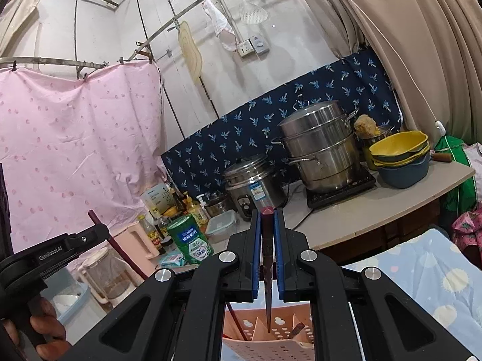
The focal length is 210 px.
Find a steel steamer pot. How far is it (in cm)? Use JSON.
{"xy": [319, 140], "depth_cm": 71.6}
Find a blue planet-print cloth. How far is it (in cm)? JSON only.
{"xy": [426, 266], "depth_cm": 31.4}
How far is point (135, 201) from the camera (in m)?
1.005
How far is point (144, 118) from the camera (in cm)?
112.2
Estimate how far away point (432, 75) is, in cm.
73.2
